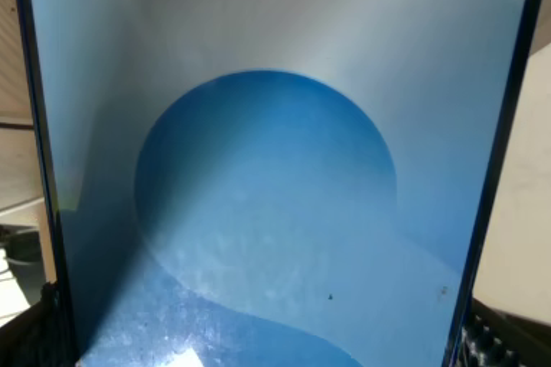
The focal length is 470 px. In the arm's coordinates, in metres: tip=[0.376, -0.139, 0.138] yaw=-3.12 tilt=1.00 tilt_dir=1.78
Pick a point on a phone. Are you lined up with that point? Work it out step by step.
Phone: at (276, 41)
Spot straight below the gripper: (257, 322)
Gap right in the picture ≈ 0.016 m
Gap up in the picture ≈ 0.032 m
Picture right, in the arm's axes = (cos(yaw), sin(yaw)) = (cos(-3.12), sin(-3.12)) = (-1.000, -0.022)
Picture up, in the arm's axes = (-sin(yaw), cos(yaw)) = (0.022, -1.000)
Move = gap right × picture right + gap up × picture up = 0.016 × (-1.000, -0.022) + 0.032 × (0.022, -1.000) = (-0.015, -0.032) m
Goal = tip + move = (0.376, -0.139) + (-0.015, -0.032) = (0.361, -0.171) m
Length of the move = √((-0.015)² + (-0.032)²) = 0.035 m
Lined up (within 0.02 m)? 0.035 ≥ 0.02, so no
